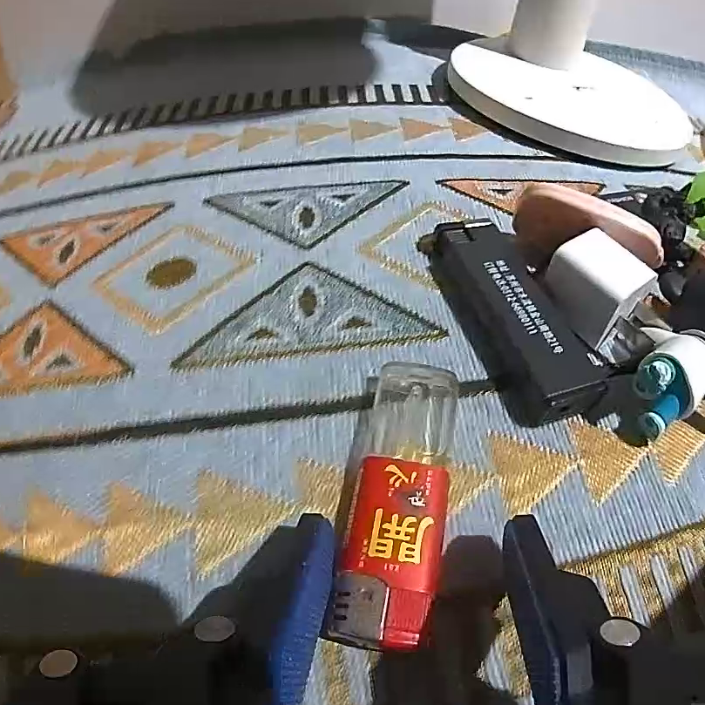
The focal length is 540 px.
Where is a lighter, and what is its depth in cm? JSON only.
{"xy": [398, 508], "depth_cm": 12.1}
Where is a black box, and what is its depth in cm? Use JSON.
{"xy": [511, 325], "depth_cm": 15.8}
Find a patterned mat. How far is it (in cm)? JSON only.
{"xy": [89, 369], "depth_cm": 14.7}
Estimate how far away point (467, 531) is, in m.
0.13
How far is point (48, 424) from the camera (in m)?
0.13
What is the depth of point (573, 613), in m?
0.08
